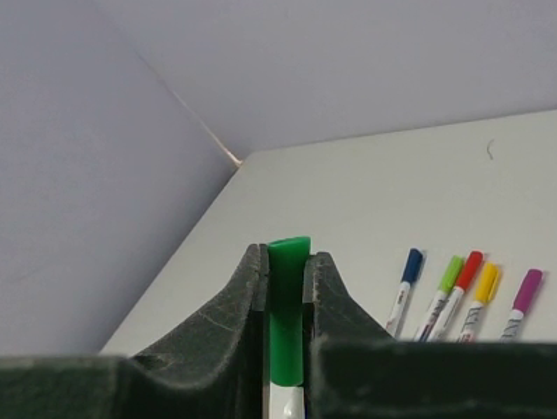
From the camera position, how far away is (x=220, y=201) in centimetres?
92.9

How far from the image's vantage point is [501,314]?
17.72 inches

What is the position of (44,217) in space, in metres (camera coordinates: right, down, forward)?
(-0.336, 0.012, 0.816)

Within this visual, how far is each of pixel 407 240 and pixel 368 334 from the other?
51.5cm

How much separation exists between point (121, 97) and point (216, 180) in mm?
223

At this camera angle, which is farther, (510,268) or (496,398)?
(510,268)

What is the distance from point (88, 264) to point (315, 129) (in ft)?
1.31

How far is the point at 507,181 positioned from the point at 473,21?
171mm

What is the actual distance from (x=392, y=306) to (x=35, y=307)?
531mm

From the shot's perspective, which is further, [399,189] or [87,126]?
[87,126]

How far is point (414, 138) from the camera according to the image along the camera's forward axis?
0.71 metres

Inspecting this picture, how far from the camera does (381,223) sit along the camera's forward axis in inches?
24.88

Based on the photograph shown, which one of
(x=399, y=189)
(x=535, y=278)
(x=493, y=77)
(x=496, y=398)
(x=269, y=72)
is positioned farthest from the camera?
(x=269, y=72)

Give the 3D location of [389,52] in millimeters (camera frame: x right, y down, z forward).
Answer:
(134, -189, 651)

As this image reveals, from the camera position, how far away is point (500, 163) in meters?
0.58

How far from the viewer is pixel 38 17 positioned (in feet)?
2.67

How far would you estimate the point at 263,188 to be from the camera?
2.834 feet

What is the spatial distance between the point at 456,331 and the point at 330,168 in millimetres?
369

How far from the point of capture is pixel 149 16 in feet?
2.73

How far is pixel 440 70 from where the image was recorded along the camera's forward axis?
63.3 centimetres

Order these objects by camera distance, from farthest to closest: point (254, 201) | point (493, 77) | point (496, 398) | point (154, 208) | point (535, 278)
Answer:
point (154, 208) > point (254, 201) > point (493, 77) > point (535, 278) > point (496, 398)

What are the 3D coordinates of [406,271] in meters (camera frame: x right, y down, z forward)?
(0.128, 0.061, 0.544)

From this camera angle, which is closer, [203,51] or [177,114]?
[203,51]
